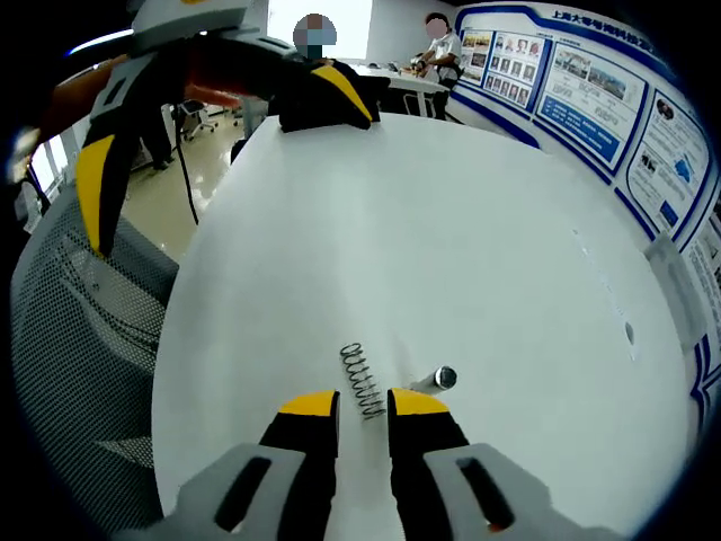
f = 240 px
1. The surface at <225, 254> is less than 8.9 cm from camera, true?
no
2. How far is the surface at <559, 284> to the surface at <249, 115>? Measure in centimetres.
120.1 cm
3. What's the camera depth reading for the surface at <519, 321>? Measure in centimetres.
18.9 cm
